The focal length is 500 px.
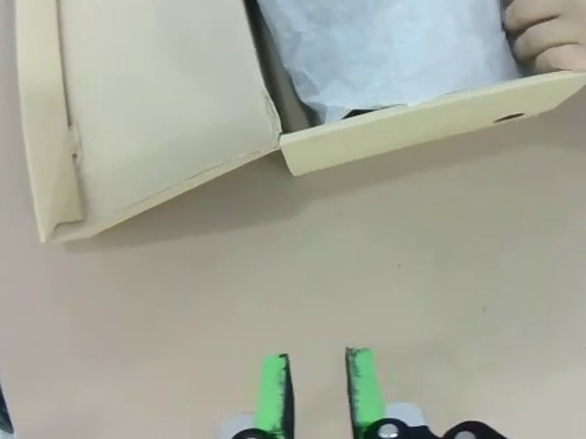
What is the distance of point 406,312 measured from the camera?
380 mm

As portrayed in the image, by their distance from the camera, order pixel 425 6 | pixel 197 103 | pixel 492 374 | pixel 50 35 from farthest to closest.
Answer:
pixel 50 35 → pixel 492 374 → pixel 197 103 → pixel 425 6

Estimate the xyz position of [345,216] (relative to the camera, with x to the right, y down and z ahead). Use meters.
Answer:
(0.040, -0.002, 0.388)

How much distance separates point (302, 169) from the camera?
364mm

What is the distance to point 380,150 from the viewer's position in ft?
1.208

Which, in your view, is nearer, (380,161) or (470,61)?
(470,61)

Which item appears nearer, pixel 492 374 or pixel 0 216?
pixel 492 374

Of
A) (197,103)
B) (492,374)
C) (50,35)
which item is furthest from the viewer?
(50,35)

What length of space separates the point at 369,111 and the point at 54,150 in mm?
267

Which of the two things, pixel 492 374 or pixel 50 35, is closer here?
pixel 492 374

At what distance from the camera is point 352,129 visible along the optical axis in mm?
278

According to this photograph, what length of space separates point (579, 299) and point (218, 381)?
30.5 cm

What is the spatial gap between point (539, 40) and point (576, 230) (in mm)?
177

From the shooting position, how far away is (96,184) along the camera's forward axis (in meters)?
0.400

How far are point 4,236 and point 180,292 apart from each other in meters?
0.181

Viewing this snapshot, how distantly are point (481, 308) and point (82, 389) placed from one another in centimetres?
34.2

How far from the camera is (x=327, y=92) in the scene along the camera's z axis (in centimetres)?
29.3

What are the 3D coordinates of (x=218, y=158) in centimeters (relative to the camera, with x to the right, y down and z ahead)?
(-4.4, -3.5, 28.9)

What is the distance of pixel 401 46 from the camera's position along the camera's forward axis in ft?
0.898

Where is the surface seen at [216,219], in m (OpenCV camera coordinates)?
(-0.060, 0.000, 0.396)

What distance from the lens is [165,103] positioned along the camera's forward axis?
12.55 inches

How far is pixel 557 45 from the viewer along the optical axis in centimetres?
27.1

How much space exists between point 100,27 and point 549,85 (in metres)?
0.338
